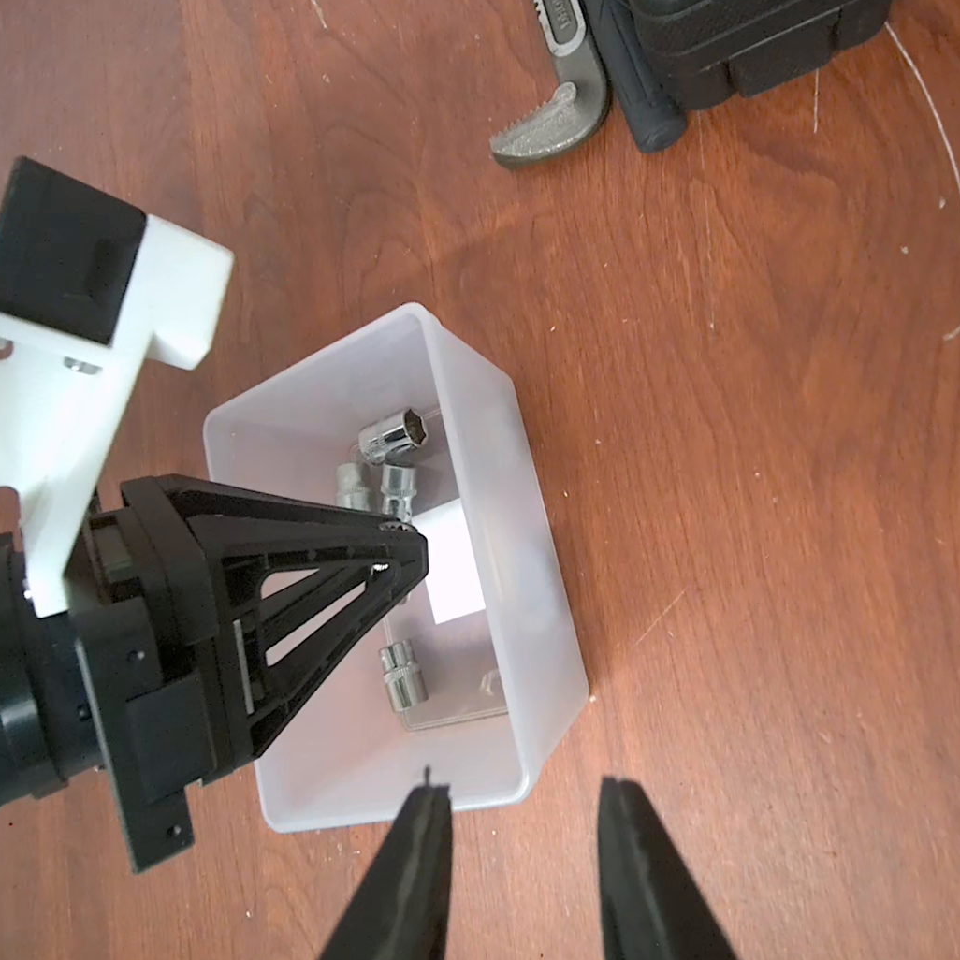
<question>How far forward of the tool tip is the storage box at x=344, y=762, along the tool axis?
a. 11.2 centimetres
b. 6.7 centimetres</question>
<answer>a</answer>
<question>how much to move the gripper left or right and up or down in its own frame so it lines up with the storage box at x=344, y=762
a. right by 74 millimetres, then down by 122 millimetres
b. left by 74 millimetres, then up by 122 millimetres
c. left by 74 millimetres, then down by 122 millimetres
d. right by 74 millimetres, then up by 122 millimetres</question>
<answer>c</answer>
